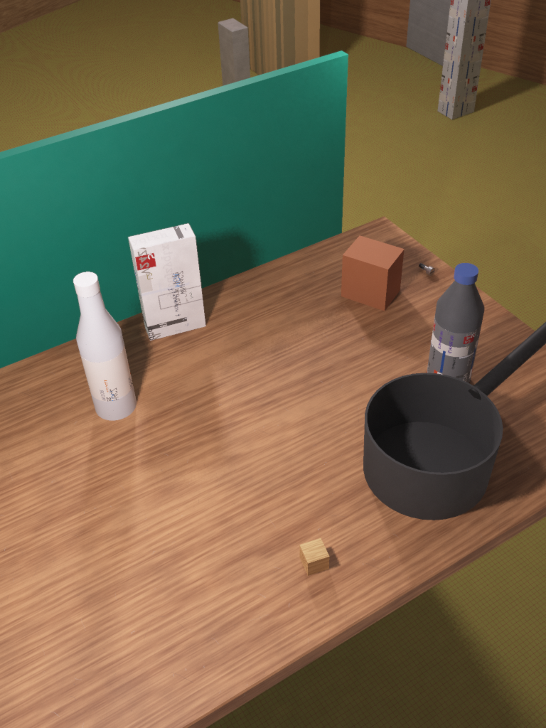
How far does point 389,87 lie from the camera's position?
3.66 m

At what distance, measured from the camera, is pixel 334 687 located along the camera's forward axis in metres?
1.68

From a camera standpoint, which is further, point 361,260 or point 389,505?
point 361,260

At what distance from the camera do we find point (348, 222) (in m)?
2.90

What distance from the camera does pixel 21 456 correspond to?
43.55 inches

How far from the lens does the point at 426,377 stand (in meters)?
1.07

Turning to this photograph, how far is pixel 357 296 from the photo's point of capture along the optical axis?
1.31 meters

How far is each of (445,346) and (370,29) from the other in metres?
3.39

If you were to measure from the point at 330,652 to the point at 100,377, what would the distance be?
0.95m

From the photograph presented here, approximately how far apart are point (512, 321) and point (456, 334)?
0.780 ft

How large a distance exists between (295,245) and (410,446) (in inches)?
25.90

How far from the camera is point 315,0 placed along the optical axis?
3.45 meters

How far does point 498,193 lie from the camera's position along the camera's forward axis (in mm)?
3007

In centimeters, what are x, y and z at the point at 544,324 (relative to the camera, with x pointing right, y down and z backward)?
(36.8, -5.3, -109.0)

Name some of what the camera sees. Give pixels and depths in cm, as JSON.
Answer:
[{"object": "box", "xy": [168, 281], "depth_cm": 120.4}]

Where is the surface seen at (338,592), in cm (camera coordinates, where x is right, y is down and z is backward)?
(7.7, 26.8, -94.3)

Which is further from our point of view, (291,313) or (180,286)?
(291,313)

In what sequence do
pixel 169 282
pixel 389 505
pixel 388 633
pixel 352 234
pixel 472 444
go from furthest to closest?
pixel 388 633
pixel 352 234
pixel 169 282
pixel 472 444
pixel 389 505
